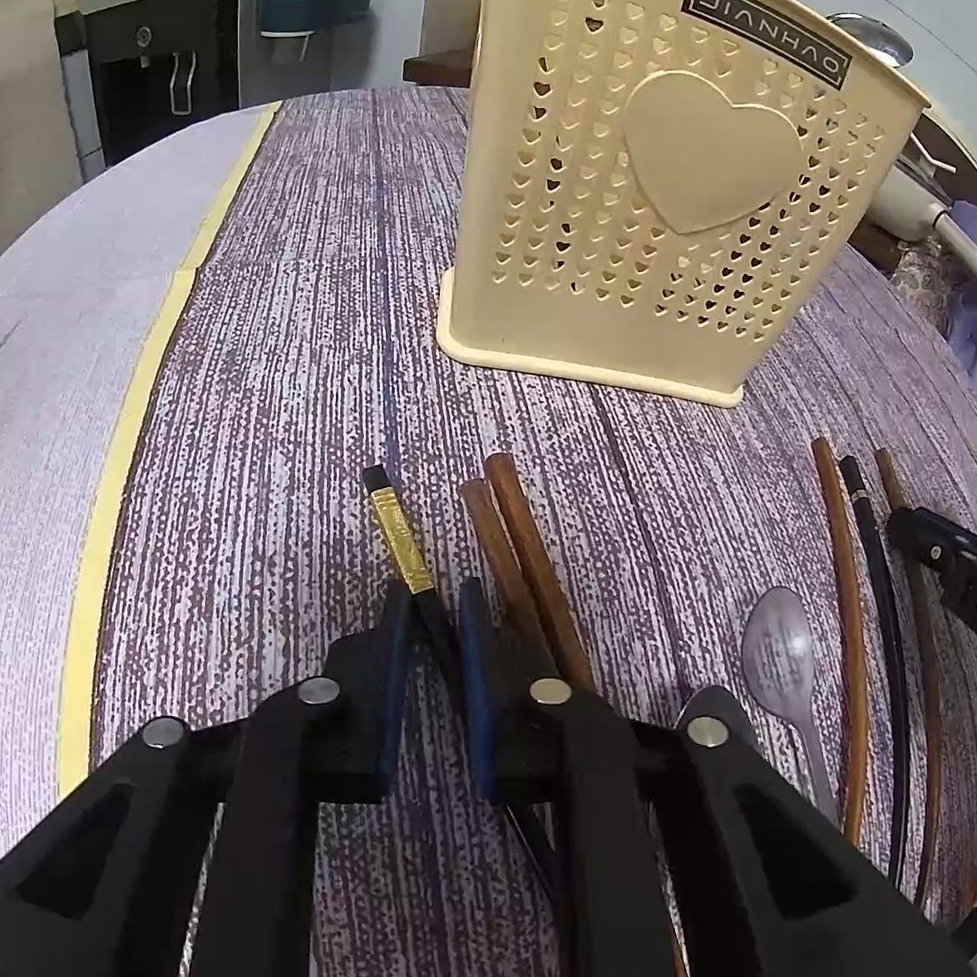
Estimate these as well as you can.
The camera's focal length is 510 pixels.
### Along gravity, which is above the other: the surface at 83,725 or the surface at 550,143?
The surface at 550,143

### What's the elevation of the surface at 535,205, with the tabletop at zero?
Approximately 66 millimetres

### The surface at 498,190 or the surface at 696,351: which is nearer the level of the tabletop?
The surface at 696,351

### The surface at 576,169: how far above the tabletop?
Approximately 80 millimetres

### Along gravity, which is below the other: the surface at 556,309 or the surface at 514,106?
The surface at 556,309

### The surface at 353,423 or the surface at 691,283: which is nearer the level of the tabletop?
The surface at 353,423

